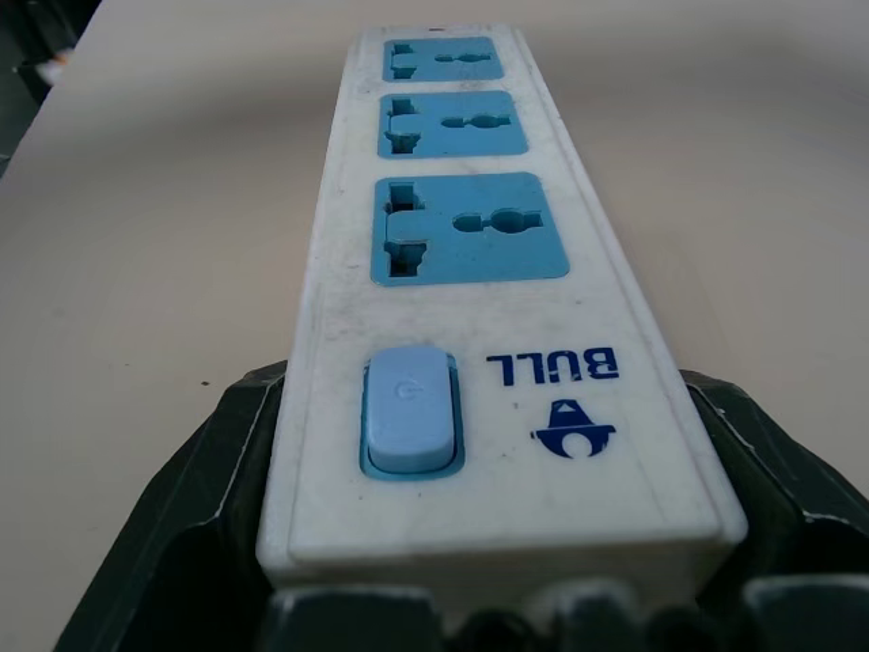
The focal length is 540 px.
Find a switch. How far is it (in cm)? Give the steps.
Position in the image: (409, 433)
Endpoints: (410, 347), (410, 473)
Size in the image = 473 - 347 = 126 px
True size ≈ 1.6 cm
Depth = focal length × true size / size in the image = 540 × 1.6 / 126 = 6.9 cm
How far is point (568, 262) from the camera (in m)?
0.087
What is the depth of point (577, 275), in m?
0.085
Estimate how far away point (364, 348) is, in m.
0.075
